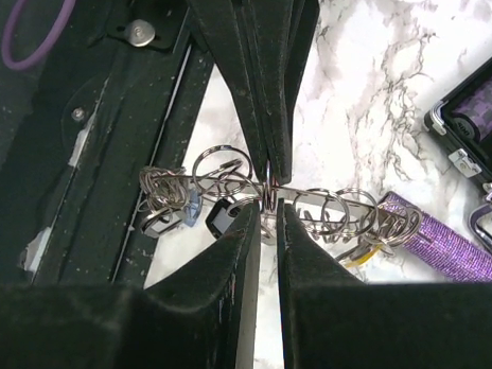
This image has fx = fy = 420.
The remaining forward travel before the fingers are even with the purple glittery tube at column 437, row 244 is 92 mm.
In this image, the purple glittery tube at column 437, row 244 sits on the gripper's right.
